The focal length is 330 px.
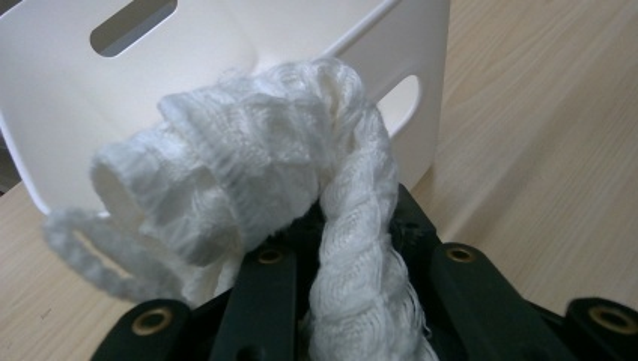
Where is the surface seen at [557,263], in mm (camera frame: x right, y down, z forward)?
(131, 46, 178)

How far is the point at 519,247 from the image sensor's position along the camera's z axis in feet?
0.617

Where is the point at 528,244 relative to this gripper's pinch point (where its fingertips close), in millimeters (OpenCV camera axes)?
(112, 29, 74)

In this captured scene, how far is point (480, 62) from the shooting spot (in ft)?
0.889

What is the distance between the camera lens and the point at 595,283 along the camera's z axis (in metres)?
0.169

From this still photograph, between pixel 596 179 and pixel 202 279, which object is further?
pixel 596 179

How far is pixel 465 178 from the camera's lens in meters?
0.220

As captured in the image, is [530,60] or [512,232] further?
[530,60]

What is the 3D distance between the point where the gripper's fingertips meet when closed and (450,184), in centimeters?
13.4

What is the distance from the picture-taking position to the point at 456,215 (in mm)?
209

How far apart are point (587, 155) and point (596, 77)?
71 mm

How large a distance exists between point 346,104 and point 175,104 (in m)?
0.039

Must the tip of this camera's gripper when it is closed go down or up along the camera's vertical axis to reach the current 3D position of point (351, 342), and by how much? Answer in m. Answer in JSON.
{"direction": "down", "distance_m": 0.023}

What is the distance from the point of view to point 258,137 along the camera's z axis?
0.227 ft

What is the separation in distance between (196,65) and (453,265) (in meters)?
0.318

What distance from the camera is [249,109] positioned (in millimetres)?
70

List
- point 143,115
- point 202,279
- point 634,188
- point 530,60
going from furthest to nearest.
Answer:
1. point 143,115
2. point 530,60
3. point 634,188
4. point 202,279

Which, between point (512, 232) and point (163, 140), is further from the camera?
point (512, 232)

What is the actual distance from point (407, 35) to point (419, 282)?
8.8 centimetres

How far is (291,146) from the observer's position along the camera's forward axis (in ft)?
0.236

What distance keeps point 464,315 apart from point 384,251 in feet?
0.065

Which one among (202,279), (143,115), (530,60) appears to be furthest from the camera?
(143,115)

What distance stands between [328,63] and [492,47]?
10.18 inches

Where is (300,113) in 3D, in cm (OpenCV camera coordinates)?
(-0.4, -1.5, 7.3)

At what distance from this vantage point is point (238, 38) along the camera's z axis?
0.335 meters

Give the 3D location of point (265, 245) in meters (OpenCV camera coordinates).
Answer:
(-0.013, 0.016, 0.078)

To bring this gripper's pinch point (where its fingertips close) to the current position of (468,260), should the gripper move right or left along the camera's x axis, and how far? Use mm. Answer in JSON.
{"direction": "right", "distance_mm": 23}
